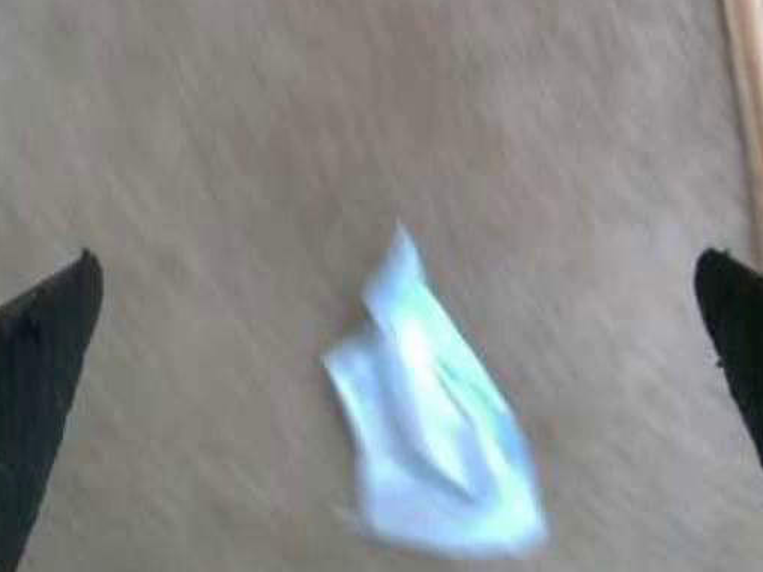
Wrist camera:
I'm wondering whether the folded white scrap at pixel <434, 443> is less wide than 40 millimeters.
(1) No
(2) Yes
1

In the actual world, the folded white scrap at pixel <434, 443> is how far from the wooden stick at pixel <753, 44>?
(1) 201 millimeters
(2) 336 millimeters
1

